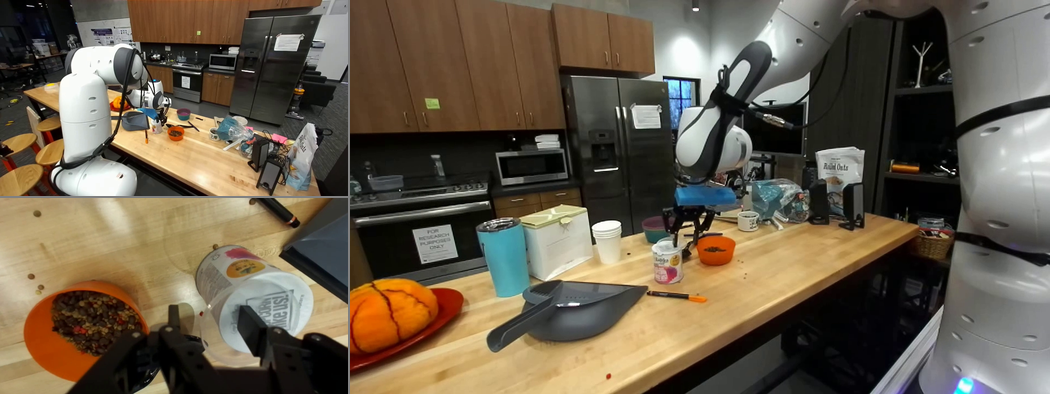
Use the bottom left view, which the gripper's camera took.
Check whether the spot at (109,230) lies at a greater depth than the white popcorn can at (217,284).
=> Yes
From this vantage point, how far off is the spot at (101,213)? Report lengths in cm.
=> 19.9
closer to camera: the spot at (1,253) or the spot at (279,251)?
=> spot at (1,253)
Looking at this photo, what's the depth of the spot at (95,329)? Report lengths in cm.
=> 23.6
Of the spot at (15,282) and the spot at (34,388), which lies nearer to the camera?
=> spot at (15,282)
